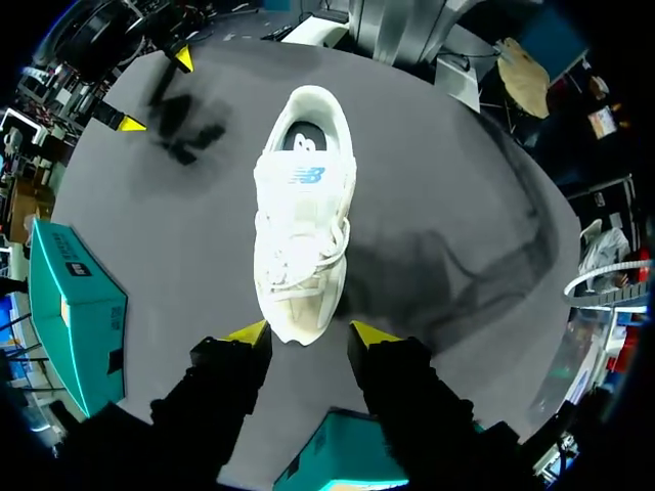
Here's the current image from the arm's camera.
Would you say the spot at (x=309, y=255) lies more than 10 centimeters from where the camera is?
Yes.
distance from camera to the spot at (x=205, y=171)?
Roughly 29.2 centimeters.
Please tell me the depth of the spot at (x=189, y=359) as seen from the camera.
Roughly 26.5 centimeters.
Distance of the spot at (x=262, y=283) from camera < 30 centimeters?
Yes.
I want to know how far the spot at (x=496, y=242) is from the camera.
Roughly 28.0 centimeters.
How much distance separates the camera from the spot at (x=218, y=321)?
Roughly 27.2 centimeters.
